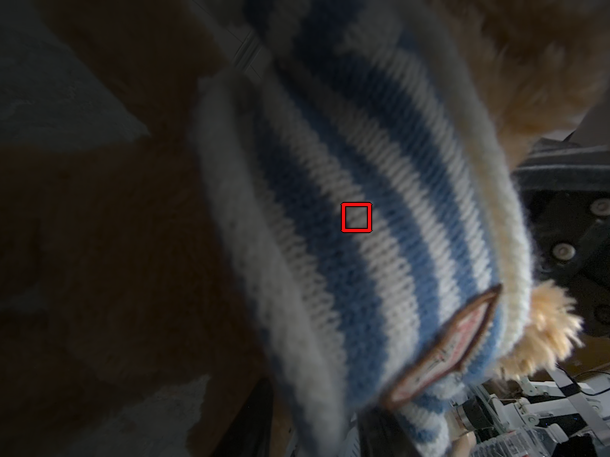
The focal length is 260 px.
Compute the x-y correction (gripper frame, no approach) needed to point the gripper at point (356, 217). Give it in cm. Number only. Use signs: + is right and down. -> +1.0, -6.8
